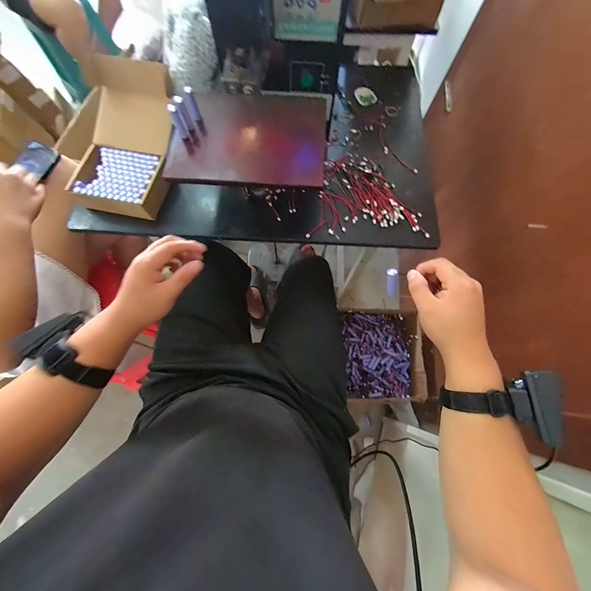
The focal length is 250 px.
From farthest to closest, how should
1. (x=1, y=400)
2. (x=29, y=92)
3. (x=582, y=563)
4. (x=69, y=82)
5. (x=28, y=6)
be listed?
(x=69, y=82) > (x=29, y=92) > (x=28, y=6) > (x=582, y=563) > (x=1, y=400)

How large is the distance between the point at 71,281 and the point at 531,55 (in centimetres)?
121.8

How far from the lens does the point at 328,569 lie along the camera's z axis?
0.216 m

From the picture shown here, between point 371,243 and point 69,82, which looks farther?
point 69,82

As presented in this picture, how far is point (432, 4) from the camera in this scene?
0.634 meters

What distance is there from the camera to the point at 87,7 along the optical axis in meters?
1.145

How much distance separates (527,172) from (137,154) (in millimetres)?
866

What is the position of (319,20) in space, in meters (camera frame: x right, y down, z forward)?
(0.040, -0.452, 0.418)

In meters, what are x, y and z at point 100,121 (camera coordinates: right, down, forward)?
(-0.416, -0.371, 0.541)

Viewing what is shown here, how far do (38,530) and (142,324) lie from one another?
19.5 centimetres

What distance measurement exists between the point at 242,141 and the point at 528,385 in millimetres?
538

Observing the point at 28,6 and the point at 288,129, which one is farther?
the point at 28,6

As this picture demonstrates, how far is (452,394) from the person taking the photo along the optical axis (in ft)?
0.980

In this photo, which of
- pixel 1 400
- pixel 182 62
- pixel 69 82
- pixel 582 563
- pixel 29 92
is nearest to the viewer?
pixel 1 400

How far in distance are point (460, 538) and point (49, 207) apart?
0.777 metres

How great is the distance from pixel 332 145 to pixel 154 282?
537mm

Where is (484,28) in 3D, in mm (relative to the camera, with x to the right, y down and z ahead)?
(580, -819, 778)

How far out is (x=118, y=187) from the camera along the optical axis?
51.2 centimetres

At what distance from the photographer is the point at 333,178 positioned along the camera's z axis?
583 mm

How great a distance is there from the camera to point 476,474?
279mm

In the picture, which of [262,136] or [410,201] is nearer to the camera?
[262,136]

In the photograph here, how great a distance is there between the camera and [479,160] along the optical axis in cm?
74.3

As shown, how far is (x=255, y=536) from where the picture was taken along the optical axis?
0.721 feet
